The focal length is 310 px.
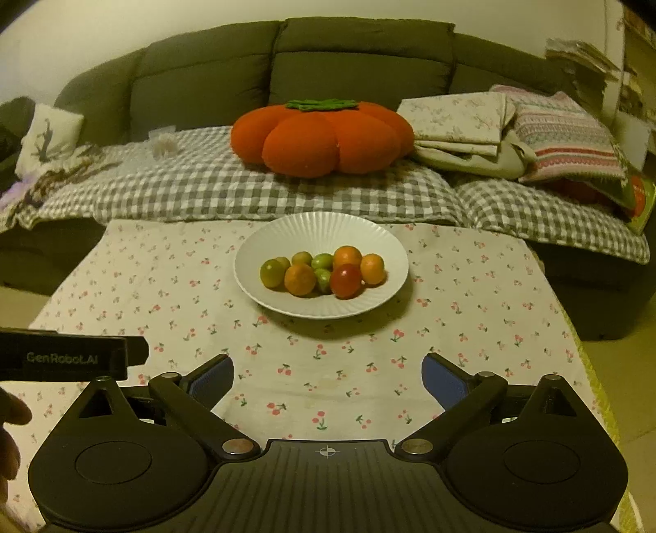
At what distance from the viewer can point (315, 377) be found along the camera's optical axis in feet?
0.966

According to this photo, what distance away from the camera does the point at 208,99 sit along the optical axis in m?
0.863

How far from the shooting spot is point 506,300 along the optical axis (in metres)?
0.373

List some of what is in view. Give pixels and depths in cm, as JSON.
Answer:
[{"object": "dark sofa", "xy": [287, 62], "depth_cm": 83.1}, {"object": "orange pumpkin-shaped cushion", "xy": [322, 137], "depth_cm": 46.6}, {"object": "grey checked blanket", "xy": [205, 185], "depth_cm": 52.2}, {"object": "white ribbed plate", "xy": [320, 230], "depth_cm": 45.1}, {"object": "fruits", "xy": [324, 271], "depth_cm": 37.2}]

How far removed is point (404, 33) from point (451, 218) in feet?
2.484

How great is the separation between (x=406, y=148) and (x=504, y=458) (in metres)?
0.590

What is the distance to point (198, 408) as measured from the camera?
71 mm

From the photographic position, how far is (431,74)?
767 mm

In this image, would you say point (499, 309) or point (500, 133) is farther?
point (500, 133)

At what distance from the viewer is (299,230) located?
447 mm

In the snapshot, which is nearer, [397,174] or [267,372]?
[267,372]

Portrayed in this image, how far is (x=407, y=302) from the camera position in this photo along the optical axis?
375mm

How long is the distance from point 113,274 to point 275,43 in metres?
0.933

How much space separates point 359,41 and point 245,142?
2.123 ft

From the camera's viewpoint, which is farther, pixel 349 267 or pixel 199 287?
pixel 199 287

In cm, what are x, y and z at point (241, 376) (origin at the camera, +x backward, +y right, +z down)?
(-29.3, -8.9, 9.4)

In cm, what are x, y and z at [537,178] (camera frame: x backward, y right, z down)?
(-54.4, 46.9, -23.6)

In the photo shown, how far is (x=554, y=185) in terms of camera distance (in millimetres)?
558
